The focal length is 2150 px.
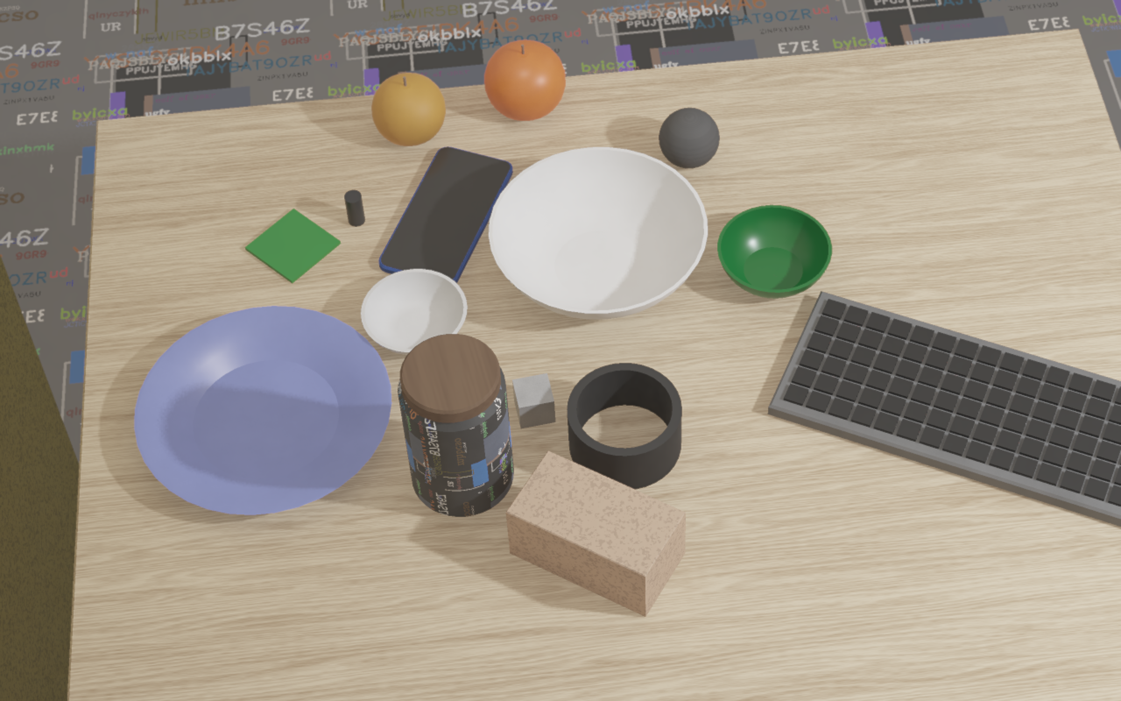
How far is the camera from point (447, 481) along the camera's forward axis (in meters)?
1.65

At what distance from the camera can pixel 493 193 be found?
6.210 feet

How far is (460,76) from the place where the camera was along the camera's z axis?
288.8cm

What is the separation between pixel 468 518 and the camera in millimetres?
1696

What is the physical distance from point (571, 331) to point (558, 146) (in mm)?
212

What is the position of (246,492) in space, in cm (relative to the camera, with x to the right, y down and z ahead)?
(-24.9, 11.2, 170.6)

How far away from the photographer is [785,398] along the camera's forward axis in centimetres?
173.5

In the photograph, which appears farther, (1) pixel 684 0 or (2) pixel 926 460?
(1) pixel 684 0

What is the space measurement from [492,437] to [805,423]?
0.889ft

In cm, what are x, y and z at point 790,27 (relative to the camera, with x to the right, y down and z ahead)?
(31.3, -43.9, 292.2)

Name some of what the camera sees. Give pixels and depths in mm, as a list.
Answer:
- bowl (412,308): 1822 mm

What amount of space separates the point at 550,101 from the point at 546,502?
1.461ft

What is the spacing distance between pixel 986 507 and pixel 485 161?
21.55 inches

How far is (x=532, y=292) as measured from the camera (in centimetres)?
180.5

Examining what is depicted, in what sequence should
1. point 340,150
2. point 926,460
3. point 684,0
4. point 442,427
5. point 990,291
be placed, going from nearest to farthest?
point 442,427
point 926,460
point 990,291
point 340,150
point 684,0

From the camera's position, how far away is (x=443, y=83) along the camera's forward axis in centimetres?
288.1

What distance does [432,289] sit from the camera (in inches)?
71.71

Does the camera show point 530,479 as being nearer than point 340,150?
Yes
